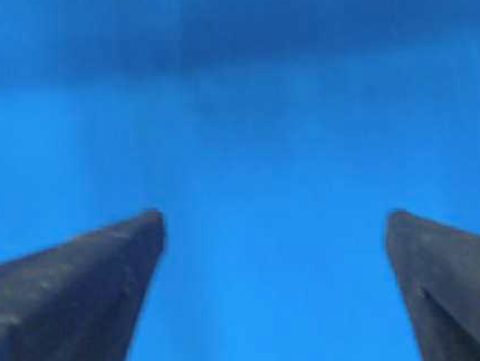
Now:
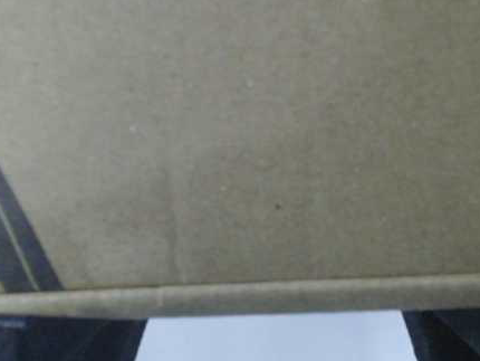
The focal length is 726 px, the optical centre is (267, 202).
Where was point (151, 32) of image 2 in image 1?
out of view
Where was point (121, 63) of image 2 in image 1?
out of view
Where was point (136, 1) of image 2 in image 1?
out of view
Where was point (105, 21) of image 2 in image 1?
out of view
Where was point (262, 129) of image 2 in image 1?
out of view
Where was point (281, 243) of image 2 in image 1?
out of view
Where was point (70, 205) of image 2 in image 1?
out of view
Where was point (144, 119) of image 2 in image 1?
out of view
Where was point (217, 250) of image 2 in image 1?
out of view
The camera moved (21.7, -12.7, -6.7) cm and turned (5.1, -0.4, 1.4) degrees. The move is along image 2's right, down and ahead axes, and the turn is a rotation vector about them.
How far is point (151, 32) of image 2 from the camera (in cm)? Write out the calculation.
Same point in image 1: out of view, so can't triangulate
Depth ~ 8.6 cm
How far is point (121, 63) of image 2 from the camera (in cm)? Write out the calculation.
Same point in image 1: out of view, so can't triangulate
Depth ~ 8.7 cm
